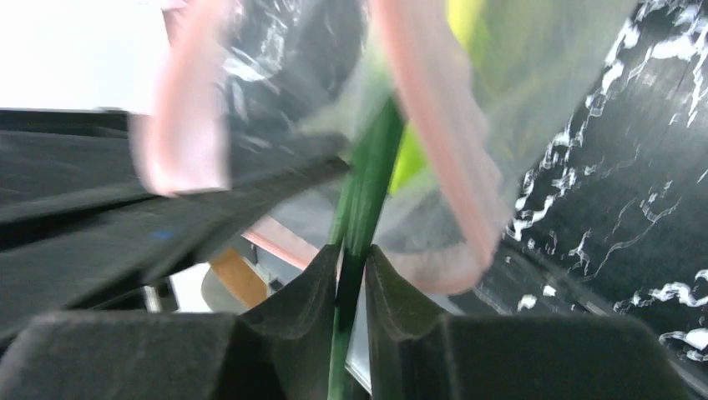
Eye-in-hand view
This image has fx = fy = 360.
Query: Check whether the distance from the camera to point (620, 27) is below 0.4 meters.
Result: Yes
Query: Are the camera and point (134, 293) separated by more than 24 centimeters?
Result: No
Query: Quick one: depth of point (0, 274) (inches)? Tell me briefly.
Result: Measured from the camera, point (0, 274) is 3.0 inches away.
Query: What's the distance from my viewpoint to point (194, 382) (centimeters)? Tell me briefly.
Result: Measured from the camera, point (194, 382) is 3.0 centimeters away.
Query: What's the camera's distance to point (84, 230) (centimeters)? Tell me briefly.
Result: The range from the camera to point (84, 230) is 8.1 centimeters.
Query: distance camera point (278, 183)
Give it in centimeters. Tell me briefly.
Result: Looking through the camera, point (278, 183) is about 9.2 centimeters away.
